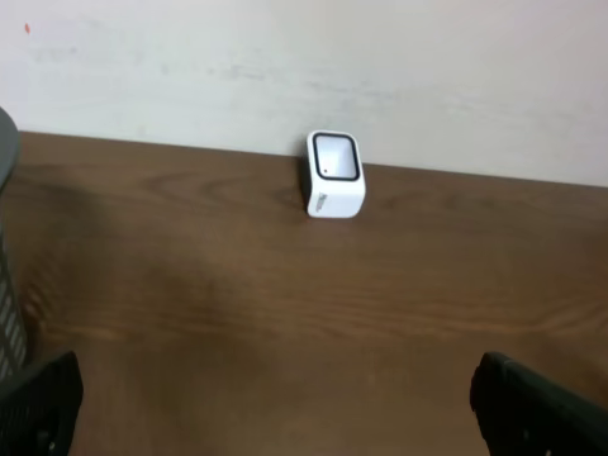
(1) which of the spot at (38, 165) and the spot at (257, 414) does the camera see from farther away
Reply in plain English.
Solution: Of the two, the spot at (38, 165) and the spot at (257, 414), the farther is the spot at (38, 165).
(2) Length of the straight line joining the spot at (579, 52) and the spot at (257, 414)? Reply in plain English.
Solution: Going straight from the spot at (579, 52) to the spot at (257, 414) covers 719 millimeters.
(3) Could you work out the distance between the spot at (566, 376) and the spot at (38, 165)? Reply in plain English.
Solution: The straight-line distance between the spot at (566, 376) and the spot at (38, 165) is 806 millimeters.
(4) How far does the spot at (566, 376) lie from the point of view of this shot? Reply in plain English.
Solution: In camera coordinates, the spot at (566, 376) has a depth of 590 millimeters.
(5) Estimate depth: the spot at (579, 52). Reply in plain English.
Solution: From the lens, the spot at (579, 52) is about 675 millimeters away.
